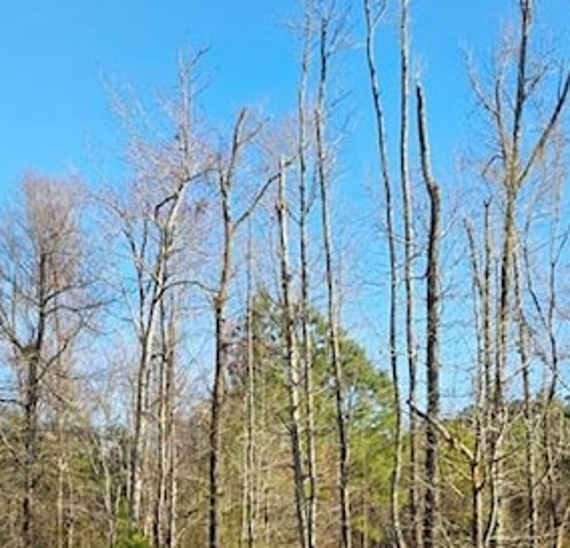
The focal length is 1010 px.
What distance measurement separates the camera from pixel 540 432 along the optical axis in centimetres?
1877

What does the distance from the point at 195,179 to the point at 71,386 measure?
19.8 ft

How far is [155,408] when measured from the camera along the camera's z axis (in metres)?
21.3

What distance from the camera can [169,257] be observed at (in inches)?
746

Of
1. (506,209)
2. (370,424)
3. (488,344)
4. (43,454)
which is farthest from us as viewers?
(370,424)

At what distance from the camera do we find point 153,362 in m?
20.4

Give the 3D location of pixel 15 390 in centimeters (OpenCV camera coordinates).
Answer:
(-581, 250, 2111)

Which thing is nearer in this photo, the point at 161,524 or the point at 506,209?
the point at 506,209

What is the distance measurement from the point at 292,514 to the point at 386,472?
4877 millimetres

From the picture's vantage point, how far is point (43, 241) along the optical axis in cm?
2139

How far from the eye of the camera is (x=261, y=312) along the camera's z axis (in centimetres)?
2644

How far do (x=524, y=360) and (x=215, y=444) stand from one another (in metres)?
5.74

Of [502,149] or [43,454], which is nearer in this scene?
[502,149]

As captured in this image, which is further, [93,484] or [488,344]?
[93,484]

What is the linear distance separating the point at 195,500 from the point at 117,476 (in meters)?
1.87

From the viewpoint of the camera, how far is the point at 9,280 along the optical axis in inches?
839

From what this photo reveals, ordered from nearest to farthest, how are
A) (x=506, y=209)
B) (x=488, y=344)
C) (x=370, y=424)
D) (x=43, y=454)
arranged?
1. (x=506, y=209)
2. (x=488, y=344)
3. (x=43, y=454)
4. (x=370, y=424)

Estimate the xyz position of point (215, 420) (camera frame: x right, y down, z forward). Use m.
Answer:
(-1.14, 2.41, 16.42)

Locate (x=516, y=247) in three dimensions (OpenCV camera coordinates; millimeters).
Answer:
(3989, -417, 18412)

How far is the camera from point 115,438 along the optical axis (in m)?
22.8

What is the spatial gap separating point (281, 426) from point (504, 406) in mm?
8914

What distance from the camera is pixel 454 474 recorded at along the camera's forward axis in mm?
19162

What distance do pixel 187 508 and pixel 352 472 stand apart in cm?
754
